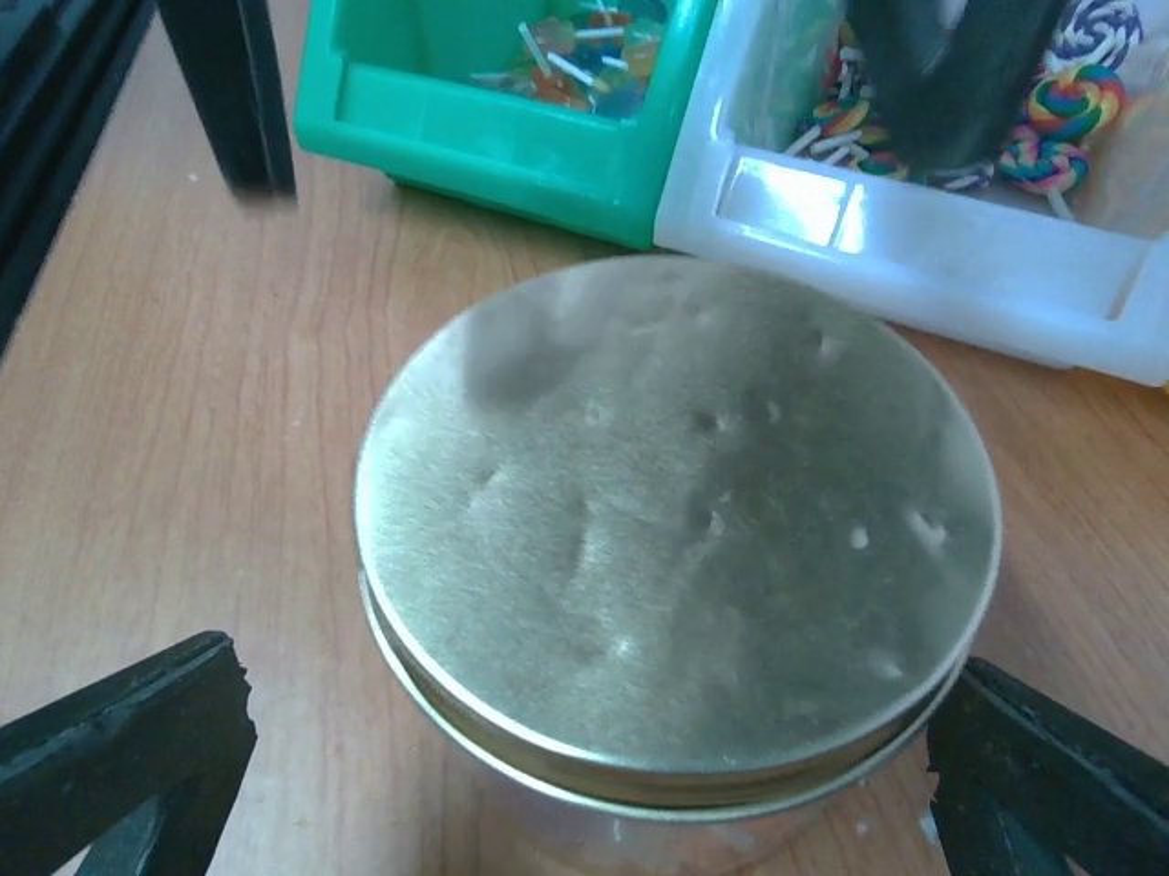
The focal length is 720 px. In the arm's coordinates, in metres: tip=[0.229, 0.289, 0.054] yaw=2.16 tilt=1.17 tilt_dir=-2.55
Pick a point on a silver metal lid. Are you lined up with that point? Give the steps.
Silver metal lid: at (680, 524)
Spot straight below the gripper: (593, 690)
Offset right in the picture ~ 0.011 m
Offset up in the picture ~ 0.012 m
Picture right, in the arm's axes = (cos(yaw), sin(yaw)) = (cos(2.16), sin(2.16)) = (-0.556, 0.831)
Picture up, in the arm's axes = (-sin(yaw), cos(yaw)) = (-0.831, -0.556)
Move = offset right * picture right + offset up * picture up = 0.011 * (-0.556, 0.831) + 0.012 * (-0.831, -0.556) = (-0.016, 0.002) m
New position = tip + move = (0.229, 0.289) + (-0.016, 0.002) = (0.213, 0.291) m
Distance to move = sqrt((-0.016)**2 + 0.002**2) = 0.016 m
Lined up (within 0.02 m)? 0.016 < 0.02, so yes
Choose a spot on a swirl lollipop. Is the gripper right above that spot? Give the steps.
Swirl lollipop: at (1078, 101)
Spot straight below the gripper: (593, 690)
Offset right in the picture ~ 0.160 m
Offset up in the picture ~ 0.203 m
Picture right, in the arm's axes = (cos(yaw), sin(yaw)) = (cos(2.16), sin(2.16)) = (-0.556, 0.831)
Picture up, in the arm's axes = (-sin(yaw), cos(yaw)) = (-0.831, -0.556)
Move = offset right * picture right + offset up * picture up = 0.160 * (-0.556, 0.831) + 0.203 * (-0.831, -0.556) = (-0.258, 0.020) m
New position = tip + move = (0.229, 0.289) + (-0.258, 0.020) = (-0.029, 0.309) m
Distance to move = sqrt((-0.258)**2 + 0.020**2) = 0.259 m
Lined up (within 0.02 m)? 0.259 >= 0.02, so no
